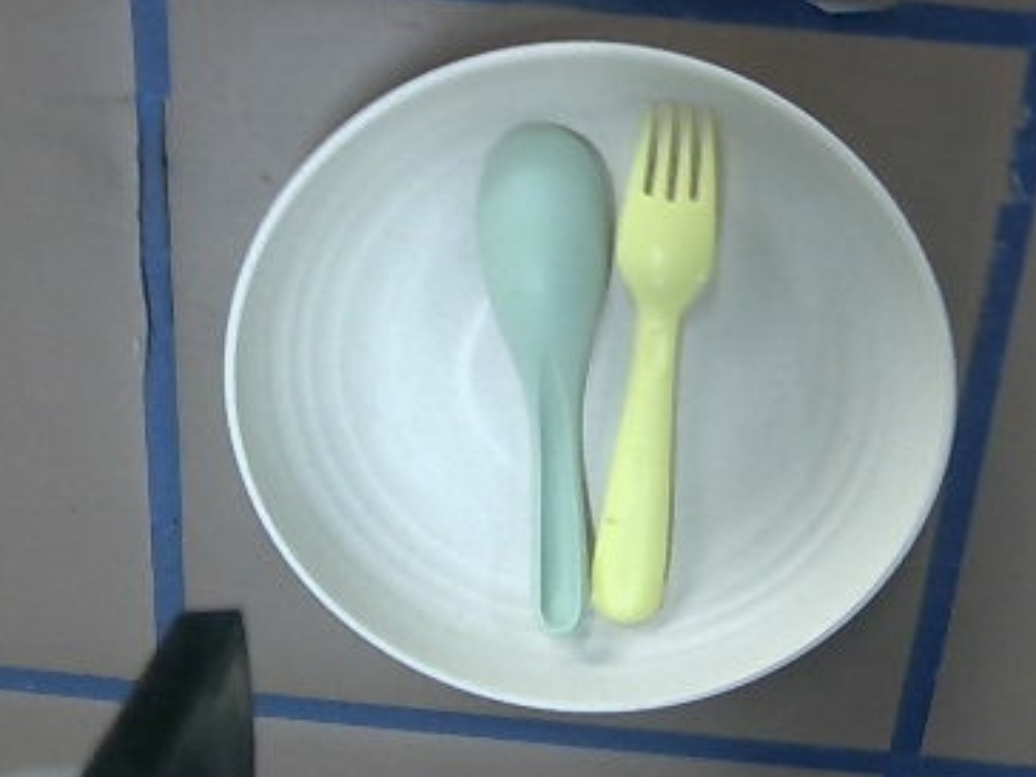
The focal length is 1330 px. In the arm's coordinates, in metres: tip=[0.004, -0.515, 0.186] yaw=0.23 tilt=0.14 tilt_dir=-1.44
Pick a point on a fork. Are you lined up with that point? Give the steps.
Fork: pixel (661, 234)
Where the gripper would land: (618, 184)
Offset right in the picture ≈ 0.011 m
Offset up in the picture ≈ -0.011 m
Picture right, in the arm's axes = (cos(yaw), sin(yaw)) = (cos(0.23), sin(0.23)) = (0.974, 0.228)
Picture up, in the arm's axes = (-sin(yaw), cos(yaw)) = (-0.228, 0.974)
Move = offset right * picture right + offset up * picture up = 0.011 * (0.974, 0.228) + (-0.011) * (-0.228, 0.974) = (0.013, -0.008) m
New position = tip + move = (0.004, -0.515) + (0.013, -0.008) = (0.017, -0.523) m
Distance to move = sqrt(0.013^2 + (-0.008)^2) = 0.015 m
Lined up (within 0.02 m)? 0.015 < 0.02, so yes
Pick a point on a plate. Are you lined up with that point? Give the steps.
Plate: pixel (371, 397)
Where the gripper would land: (618, 184)
Offset right in the picture ≈ -0.071 m
Offset up in the picture ≈ -0.061 m
Picture right, in the arm's axes = (cos(yaw), sin(yaw)) = (cos(0.23), sin(0.23)) = (0.974, 0.228)
Picture up, in the arm's axes = (-sin(yaw), cos(yaw)) = (-0.228, 0.974)
Move = offset right * picture right + offset up * picture up = -0.071 * (0.974, 0.228) + (-0.061) * (-0.228, 0.974) = (-0.055, -0.076) m
New position = tip + move = (0.004, -0.515) + (-0.055, -0.076) = (-0.051, -0.591) m
Distance to move = sqrt((-0.055)^2 + (-0.076)^2) = 0.094 m
Lined up (within 0.02 m)? 0.094 >= 0.02, so no
